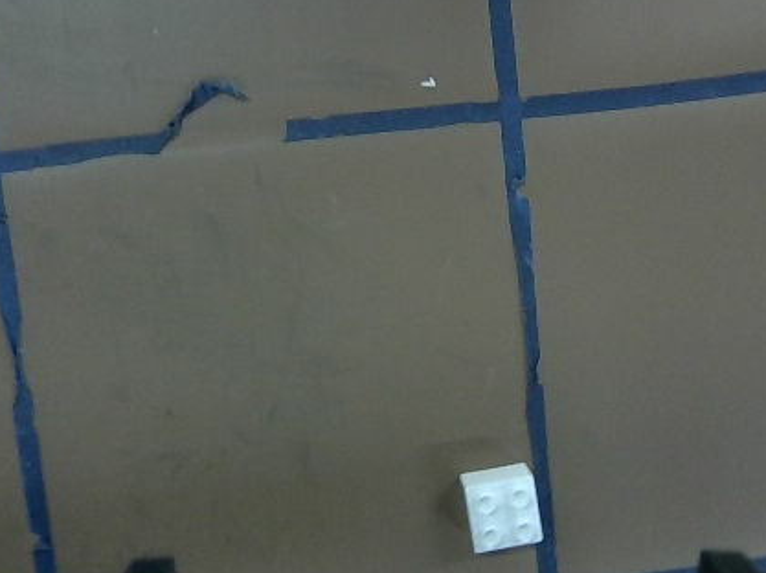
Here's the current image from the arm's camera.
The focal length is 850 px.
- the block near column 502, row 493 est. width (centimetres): 3
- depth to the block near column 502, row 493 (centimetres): 39
